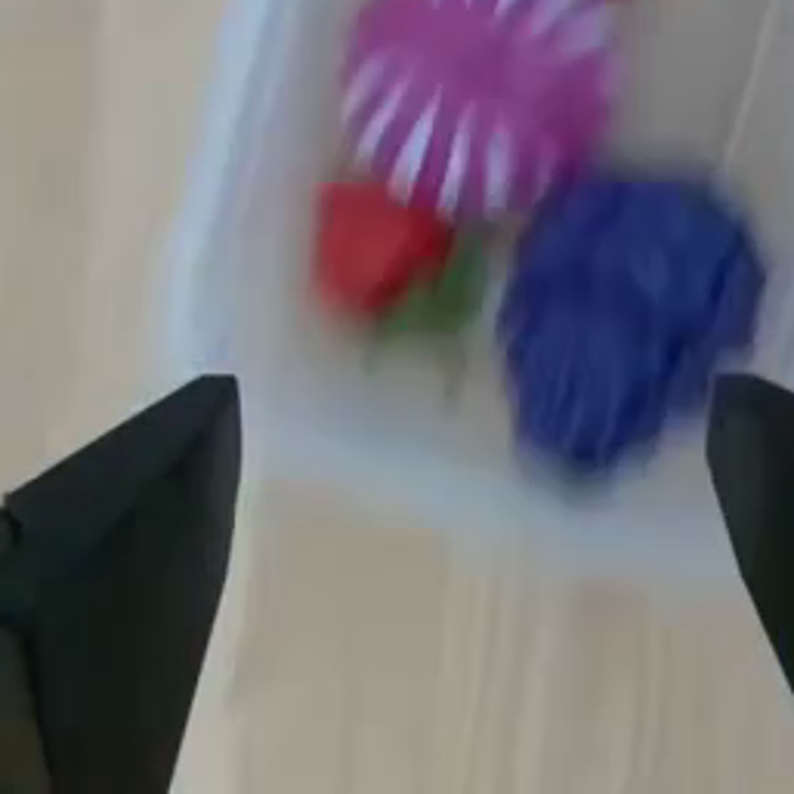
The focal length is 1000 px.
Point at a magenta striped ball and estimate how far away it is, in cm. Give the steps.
Pixel: (483, 47)
Endpoints: (352, 37), (611, 108)
Apparent span = sqrt((611 - 352)**2 + (108 - 37)**2) = 269 px
True span ~ 5.2 cm
Depth = focal length * true span / apparent span = 1000 * 5.2 / 269 = 19.3 cm
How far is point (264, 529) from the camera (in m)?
0.235
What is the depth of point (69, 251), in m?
0.239
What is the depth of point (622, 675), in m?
0.226
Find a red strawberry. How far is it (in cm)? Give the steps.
Pixel: (378, 239)
Endpoints: (337, 309), (397, 202)
Apparent span = sqrt((397 - 337)**2 + (309 - 202)**2) = 123 px
True span ~ 2.5 cm
Depth = focal length * true span / apparent span = 1000 * 2.5 / 123 = 20.3 cm
